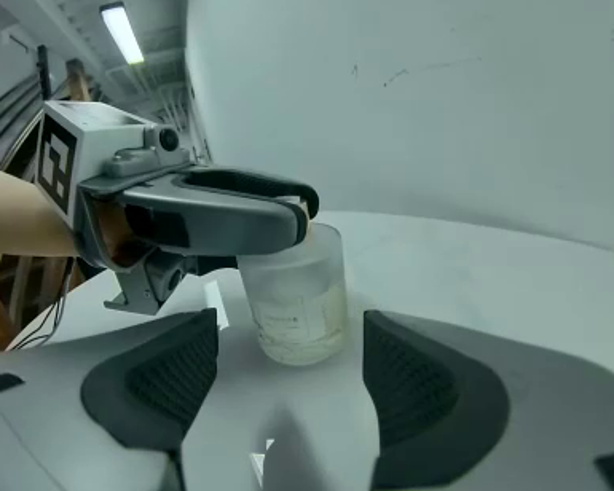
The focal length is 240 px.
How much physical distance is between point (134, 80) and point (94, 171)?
4.162 m

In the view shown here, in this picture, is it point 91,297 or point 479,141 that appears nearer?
point 479,141

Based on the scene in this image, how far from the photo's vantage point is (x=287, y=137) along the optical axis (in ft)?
2.134

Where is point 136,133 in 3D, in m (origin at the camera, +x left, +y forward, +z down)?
(0.119, 0.131, -0.074)

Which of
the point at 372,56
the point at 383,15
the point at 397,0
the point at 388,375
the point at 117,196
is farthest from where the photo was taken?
the point at 372,56

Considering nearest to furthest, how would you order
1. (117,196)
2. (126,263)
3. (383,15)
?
(117,196) < (126,263) < (383,15)

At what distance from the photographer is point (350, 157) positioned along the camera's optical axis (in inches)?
17.31

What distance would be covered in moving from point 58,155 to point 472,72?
365mm

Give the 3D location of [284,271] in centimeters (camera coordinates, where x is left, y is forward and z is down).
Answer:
(1.1, 12.4, 1.4)

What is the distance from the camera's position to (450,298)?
199 mm

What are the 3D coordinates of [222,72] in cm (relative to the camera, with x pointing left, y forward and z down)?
(45.5, 104.0, -93.2)

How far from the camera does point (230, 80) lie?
96.3 cm

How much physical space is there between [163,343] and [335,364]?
0.471ft

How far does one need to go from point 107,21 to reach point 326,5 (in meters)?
2.411

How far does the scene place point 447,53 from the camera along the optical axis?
196 millimetres

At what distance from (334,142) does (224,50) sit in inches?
37.76

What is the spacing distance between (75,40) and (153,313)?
333.5 cm

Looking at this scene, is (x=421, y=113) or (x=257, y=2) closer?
(x=421, y=113)

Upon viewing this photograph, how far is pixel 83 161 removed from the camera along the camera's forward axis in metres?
0.095

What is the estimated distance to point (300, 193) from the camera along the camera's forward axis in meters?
0.157

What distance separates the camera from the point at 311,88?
444mm

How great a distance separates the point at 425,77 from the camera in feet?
0.775

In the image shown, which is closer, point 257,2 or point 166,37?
point 257,2
